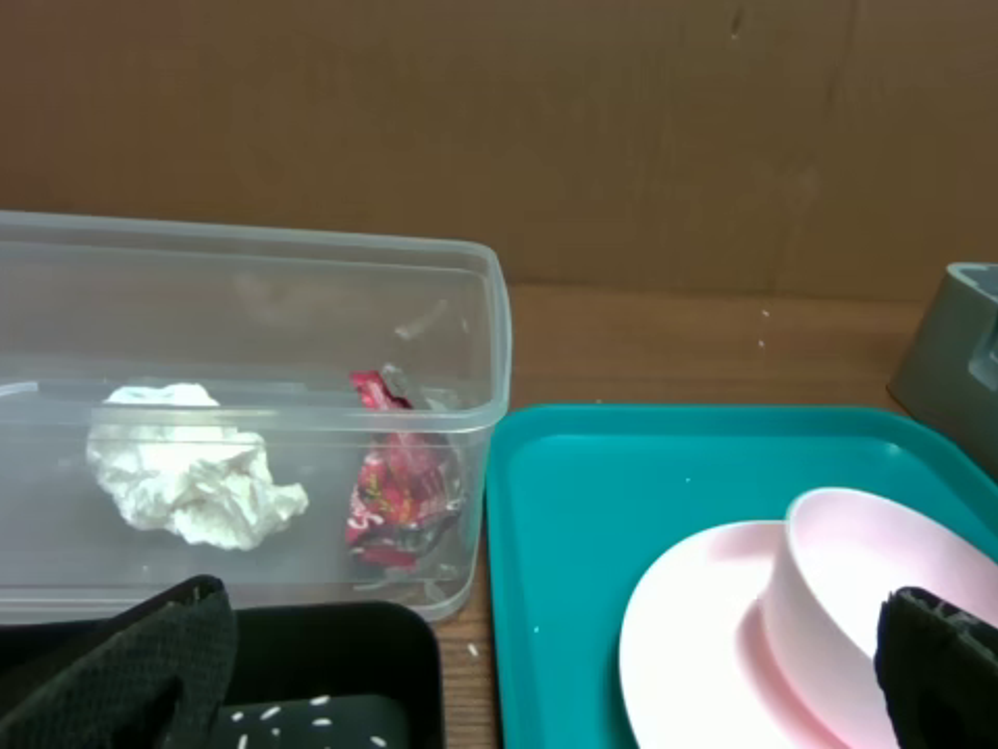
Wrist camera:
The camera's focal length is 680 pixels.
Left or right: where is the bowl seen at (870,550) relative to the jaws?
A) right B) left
A
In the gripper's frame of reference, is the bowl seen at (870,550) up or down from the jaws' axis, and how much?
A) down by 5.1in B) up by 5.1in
A
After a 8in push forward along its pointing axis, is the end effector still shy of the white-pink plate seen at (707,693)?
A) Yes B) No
B
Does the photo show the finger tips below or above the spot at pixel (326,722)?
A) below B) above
B
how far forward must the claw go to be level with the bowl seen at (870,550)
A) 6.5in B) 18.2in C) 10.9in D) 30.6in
A
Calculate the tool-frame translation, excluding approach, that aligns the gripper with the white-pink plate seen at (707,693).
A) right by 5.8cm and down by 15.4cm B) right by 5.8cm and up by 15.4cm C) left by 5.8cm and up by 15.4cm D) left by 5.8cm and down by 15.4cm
A
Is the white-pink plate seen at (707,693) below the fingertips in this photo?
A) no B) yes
B
